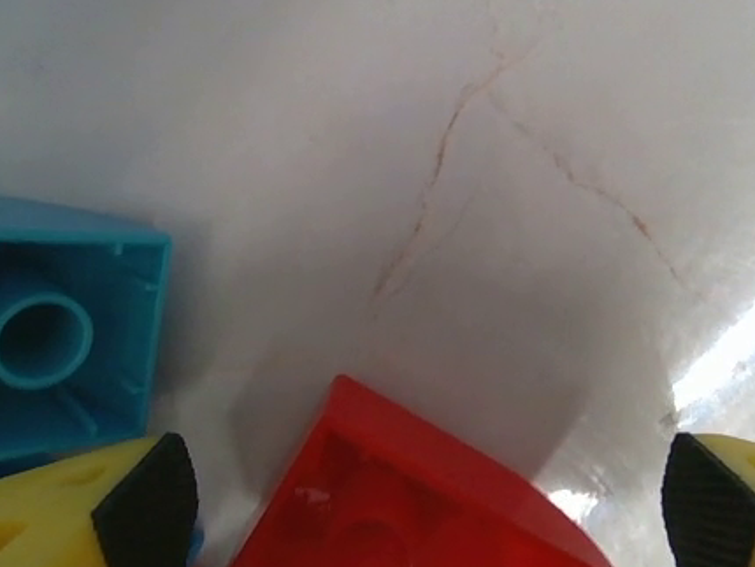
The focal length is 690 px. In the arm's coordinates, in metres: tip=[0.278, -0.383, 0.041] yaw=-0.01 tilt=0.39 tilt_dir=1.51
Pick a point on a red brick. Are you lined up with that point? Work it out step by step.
Red brick: pixel (415, 531)
Spot straight below the gripper: (426, 470)
Gap right in the picture ≈ -0.002 m
Gap up in the picture ≈ -0.008 m
Picture right, in the arm's axes = (cos(yaw), sin(yaw)) = (cos(-0.01), sin(-0.01)) = (1.000, -0.010)
Picture up, in the arm's axes = (-sin(yaw), cos(yaw)) = (0.010, 1.000)
Move = gap right · picture right + gap up · picture up = -0.002 · (1.000, -0.010) + (-0.008) · (0.010, 1.000) = (-0.002, -0.008) m
Target = tip + move = (0.278, -0.383) + (-0.002, -0.008) = (0.276, -0.391) m
Distance to move = √((-0.002)² + (-0.008)²) = 0.008 m
Lined up (within 0.02 m)? 0.008 < 0.02, so yes
